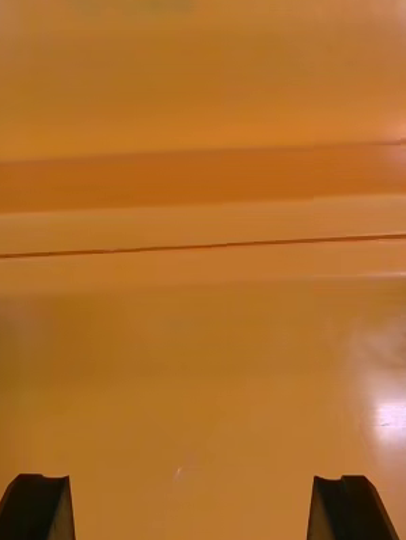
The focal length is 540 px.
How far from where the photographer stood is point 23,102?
0.736 feet

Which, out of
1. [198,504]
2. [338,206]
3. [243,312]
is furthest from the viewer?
[198,504]

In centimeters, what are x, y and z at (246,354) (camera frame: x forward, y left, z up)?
(27.6, -2.2, -4.3)

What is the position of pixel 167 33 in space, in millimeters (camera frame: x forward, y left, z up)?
(214, 14, 98)

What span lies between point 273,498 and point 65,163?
219 millimetres

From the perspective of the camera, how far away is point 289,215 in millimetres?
180

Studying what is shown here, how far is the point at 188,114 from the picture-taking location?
0.227 meters

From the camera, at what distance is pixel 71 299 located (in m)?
0.263

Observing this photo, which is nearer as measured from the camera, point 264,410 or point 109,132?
point 109,132

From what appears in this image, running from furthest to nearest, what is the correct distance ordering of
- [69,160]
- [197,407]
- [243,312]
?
[197,407] → [243,312] → [69,160]

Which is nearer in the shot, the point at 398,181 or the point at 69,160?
the point at 398,181

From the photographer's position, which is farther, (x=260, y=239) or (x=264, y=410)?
(x=264, y=410)

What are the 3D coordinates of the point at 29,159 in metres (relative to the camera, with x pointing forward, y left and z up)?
(0.234, 0.077, 0.049)

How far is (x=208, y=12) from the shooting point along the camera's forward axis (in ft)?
0.691

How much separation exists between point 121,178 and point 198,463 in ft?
0.570

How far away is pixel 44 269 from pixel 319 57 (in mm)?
140

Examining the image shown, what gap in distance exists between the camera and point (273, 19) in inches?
8.35

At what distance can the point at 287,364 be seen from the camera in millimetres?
279

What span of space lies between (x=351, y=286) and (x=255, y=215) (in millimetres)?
103

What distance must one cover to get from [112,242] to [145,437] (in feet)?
0.496

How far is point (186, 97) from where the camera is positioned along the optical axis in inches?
8.83

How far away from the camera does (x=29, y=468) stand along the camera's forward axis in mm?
304

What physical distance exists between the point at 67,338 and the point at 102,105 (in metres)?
0.117
